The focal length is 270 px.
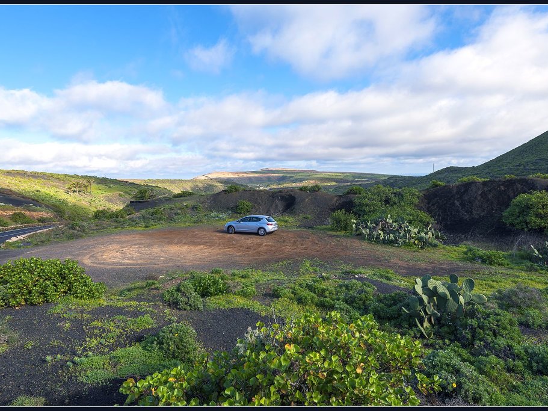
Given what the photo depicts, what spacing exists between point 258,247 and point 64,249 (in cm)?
1085

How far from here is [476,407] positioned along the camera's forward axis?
7.44ft

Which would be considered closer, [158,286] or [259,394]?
[259,394]

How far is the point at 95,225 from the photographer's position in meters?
23.8

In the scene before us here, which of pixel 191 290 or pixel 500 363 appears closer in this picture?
pixel 500 363

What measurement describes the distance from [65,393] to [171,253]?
35.5 ft

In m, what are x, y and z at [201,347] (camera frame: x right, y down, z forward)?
(-1.34, 2.57, 4.83)

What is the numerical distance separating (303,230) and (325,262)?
8694mm

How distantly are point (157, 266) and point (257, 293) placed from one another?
19.8 feet

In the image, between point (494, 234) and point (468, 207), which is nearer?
point (494, 234)

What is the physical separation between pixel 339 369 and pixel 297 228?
20.4 m

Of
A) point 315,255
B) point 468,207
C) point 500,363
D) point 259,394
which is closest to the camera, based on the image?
point 259,394

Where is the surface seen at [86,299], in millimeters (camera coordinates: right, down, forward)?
(-4907, 2464, 6777)

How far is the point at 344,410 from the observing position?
2.19m

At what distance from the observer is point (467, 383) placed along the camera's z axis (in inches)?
150

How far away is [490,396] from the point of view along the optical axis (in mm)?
3780

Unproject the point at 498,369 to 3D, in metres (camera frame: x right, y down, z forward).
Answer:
(3.46, 2.55, 4.41)

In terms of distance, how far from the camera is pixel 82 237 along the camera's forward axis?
18.4 metres

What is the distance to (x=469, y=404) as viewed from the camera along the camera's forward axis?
3709mm

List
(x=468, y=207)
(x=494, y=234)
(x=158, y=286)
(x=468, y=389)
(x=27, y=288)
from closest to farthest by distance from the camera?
(x=468, y=389)
(x=27, y=288)
(x=158, y=286)
(x=494, y=234)
(x=468, y=207)

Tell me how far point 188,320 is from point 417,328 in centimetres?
483

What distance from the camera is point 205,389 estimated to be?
8.22 ft

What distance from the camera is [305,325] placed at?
9.78 ft
